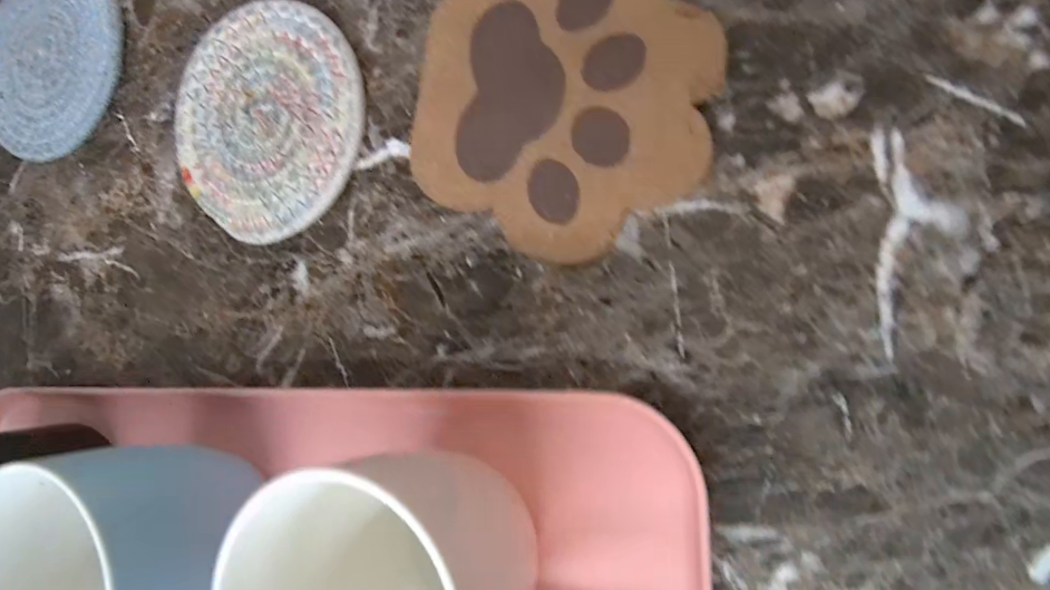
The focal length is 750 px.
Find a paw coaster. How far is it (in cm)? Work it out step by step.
Location: (562, 136)
Edge pixels: (421, 74), (701, 116)
Apparent span = √((701 - 421)² + (116 - 74)²) = 283 px
Physical span ≈ 11.3 cm
Depth = focal length × physical span / apparent span = 750 × 11.3 / 283 = 29.9 cm
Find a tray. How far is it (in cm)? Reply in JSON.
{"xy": [599, 461], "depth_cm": 27.6}
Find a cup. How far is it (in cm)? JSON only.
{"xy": [376, 563], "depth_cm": 26.7}
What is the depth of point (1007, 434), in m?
0.228
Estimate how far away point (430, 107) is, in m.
0.312
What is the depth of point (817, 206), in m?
0.254
